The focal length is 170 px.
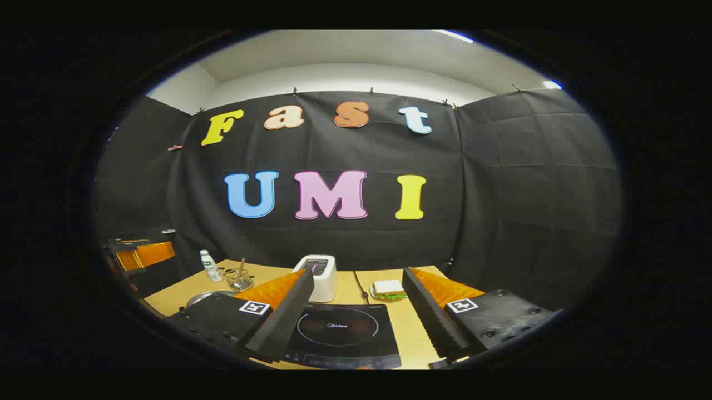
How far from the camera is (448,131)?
0.809 metres

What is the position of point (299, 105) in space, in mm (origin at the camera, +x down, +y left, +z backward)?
(-756, 350, -766)

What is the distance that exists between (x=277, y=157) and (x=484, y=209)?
1.181 metres

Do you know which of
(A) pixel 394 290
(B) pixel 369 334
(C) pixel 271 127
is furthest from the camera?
(C) pixel 271 127

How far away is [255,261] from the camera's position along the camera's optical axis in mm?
834

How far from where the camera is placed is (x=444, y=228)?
869 millimetres

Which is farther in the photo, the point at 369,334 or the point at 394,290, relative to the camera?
the point at 394,290

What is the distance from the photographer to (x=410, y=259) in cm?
87.2

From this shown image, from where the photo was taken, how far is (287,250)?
0.836 metres

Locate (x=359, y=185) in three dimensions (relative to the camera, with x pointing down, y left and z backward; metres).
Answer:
(-0.156, -0.013, -0.816)

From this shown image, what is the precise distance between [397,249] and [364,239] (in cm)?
19.6

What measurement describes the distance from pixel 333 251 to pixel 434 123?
41.28 inches

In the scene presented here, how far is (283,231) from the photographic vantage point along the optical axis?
825mm

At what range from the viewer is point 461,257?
832mm

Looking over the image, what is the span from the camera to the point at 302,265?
581mm

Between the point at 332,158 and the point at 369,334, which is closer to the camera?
the point at 369,334

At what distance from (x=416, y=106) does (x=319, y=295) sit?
1.213 metres

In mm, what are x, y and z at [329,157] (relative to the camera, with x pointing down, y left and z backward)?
(-318, 134, -797)

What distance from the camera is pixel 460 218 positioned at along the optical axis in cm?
87.0

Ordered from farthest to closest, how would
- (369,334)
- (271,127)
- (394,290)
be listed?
(271,127), (394,290), (369,334)

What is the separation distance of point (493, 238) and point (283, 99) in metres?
1.585

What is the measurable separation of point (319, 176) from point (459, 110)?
106.7cm
